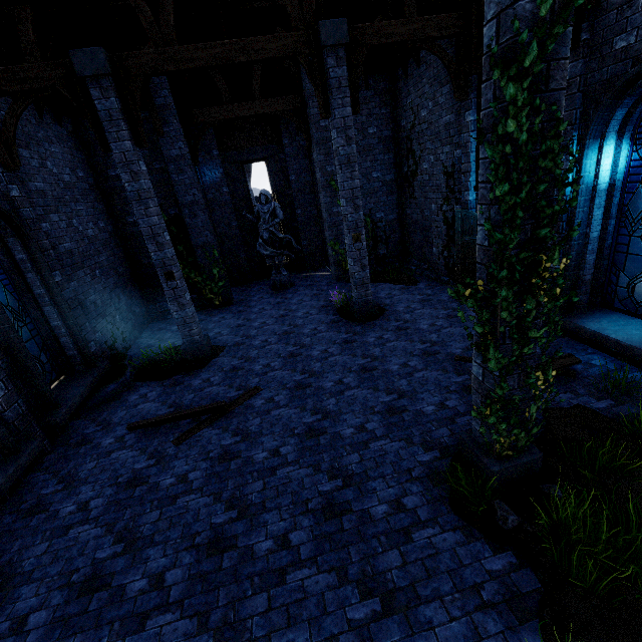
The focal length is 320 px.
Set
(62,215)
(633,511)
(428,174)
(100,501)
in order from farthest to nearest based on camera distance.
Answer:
(428,174)
(62,215)
(100,501)
(633,511)

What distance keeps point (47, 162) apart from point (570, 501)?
12.8 metres

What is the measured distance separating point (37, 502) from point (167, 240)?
5649 millimetres

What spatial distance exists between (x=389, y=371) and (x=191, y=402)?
14.5 ft

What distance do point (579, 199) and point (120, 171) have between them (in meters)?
9.27

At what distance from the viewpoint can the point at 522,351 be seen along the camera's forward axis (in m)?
3.35

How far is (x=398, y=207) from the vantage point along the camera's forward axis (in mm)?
13422

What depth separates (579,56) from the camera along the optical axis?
5.44m

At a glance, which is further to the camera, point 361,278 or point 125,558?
point 361,278

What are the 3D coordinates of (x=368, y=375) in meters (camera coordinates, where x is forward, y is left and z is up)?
(6.91, -1.03, -1.18)

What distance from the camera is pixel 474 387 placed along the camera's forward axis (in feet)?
12.9

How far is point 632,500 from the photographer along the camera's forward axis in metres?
3.56

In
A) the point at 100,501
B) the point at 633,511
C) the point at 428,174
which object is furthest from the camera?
the point at 428,174

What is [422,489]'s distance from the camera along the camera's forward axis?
14.0 feet

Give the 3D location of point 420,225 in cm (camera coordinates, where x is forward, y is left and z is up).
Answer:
(1221, -380, 364)

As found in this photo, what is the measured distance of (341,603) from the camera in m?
3.27

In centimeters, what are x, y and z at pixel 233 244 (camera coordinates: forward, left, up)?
(1523, 417, 364)

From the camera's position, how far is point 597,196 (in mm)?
5691

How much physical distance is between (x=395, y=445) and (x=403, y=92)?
38.9ft

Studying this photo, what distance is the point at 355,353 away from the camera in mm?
7879

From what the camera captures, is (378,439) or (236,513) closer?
(236,513)

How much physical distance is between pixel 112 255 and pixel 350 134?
8762 mm
